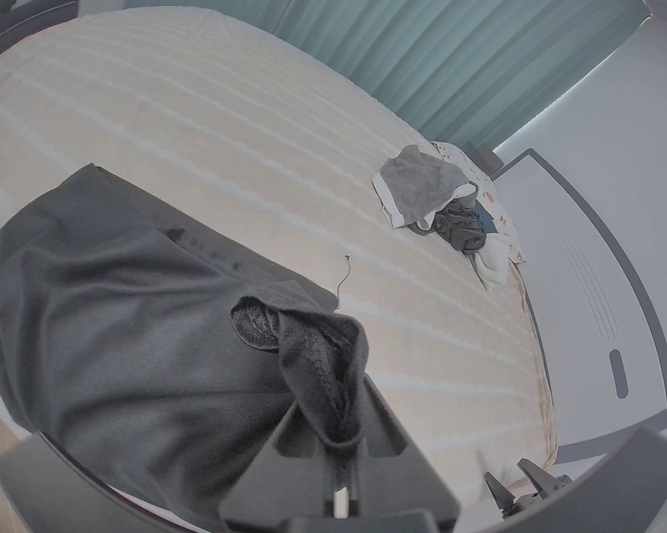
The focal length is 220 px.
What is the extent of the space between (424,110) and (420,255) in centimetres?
141.1

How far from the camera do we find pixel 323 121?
1.384ft

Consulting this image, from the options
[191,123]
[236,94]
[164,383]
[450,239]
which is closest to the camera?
[164,383]

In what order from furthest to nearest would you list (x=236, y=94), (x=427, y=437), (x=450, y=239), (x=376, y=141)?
(x=376, y=141)
(x=450, y=239)
(x=236, y=94)
(x=427, y=437)

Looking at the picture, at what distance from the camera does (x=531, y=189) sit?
2.731 feet

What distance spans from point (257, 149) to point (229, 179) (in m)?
0.080

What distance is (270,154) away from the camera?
280 mm

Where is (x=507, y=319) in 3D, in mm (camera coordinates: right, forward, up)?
(497, 505, -153)

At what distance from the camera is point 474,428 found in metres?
0.248

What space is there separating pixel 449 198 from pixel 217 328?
396 mm

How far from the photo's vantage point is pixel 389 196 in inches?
14.78

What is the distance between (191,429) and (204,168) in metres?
0.245

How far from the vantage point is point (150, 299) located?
0.118 metres

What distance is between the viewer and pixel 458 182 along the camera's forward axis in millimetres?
351

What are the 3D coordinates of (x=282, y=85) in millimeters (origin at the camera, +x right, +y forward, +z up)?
(-124, 419, 433)

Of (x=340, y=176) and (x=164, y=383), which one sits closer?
(x=164, y=383)

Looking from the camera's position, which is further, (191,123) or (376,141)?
(376,141)

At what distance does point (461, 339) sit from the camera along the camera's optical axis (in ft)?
1.080

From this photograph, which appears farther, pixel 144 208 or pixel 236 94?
pixel 236 94

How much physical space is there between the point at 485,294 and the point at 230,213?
1.873 ft

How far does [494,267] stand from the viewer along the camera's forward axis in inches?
18.18

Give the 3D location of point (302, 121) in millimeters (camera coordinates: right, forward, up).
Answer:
(-62, 373, 283)

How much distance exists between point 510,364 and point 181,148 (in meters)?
0.738
